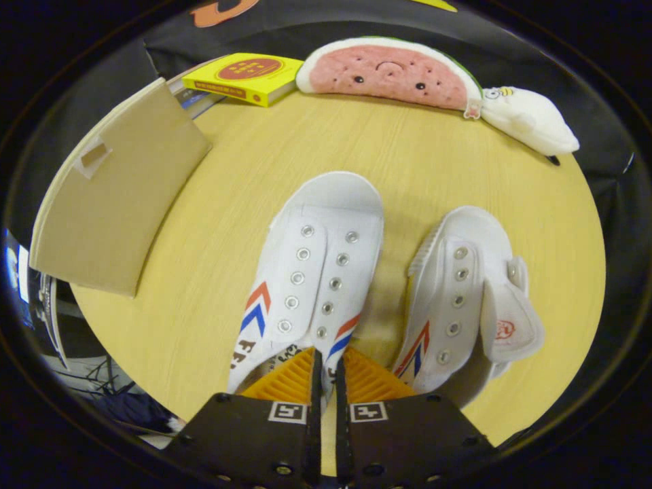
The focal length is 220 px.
In camera coordinates, the wooden table at pixel (436,169) has a depth of 21.7 cm.
Between the spot at (387,363) and the spot at (208,197), the one more in the foreground is the spot at (387,363).
Along the camera's viewing axis, the spot at (224,161) is 24.7 cm out.
